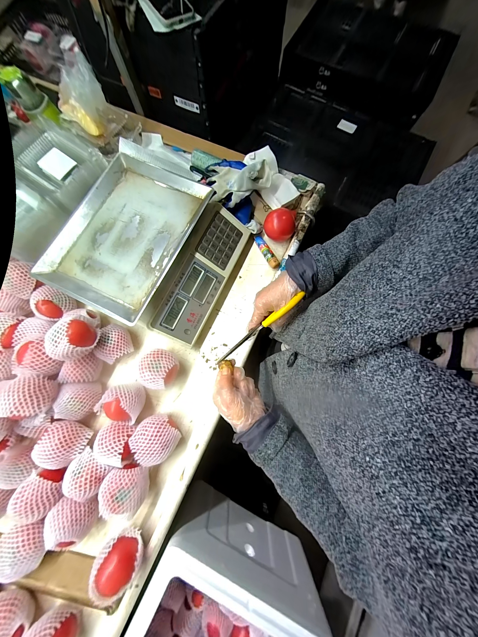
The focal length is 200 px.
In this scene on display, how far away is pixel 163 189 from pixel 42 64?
0.97 metres

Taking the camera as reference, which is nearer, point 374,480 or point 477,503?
point 477,503

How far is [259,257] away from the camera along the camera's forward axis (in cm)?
54.7

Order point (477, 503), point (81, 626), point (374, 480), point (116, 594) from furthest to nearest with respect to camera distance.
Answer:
point (81, 626) > point (116, 594) > point (374, 480) > point (477, 503)

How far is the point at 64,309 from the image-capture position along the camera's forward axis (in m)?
0.47

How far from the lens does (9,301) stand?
18.40 inches

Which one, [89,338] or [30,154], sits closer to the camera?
[89,338]

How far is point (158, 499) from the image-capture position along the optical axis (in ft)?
1.45

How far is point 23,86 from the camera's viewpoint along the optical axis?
510 mm

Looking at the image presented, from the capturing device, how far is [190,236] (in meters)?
0.45

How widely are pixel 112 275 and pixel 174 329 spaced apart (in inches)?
6.67

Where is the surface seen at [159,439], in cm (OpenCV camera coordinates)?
(-16.0, 24.2, 40.3)

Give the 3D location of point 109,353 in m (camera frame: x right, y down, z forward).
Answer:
(-0.284, 0.076, 0.440)

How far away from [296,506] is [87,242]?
60.7cm

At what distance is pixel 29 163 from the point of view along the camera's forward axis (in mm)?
477

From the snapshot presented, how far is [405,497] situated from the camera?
11.5 cm

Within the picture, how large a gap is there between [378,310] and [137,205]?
519 millimetres

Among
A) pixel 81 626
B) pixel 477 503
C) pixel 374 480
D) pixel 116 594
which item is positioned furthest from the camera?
pixel 81 626

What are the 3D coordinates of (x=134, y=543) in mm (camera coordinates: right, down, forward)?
(-202, 435, 387)

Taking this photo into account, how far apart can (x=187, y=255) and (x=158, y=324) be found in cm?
16.6

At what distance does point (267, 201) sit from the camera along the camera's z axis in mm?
547

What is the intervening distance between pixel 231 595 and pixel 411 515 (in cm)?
50.6

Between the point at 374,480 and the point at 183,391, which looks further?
the point at 183,391
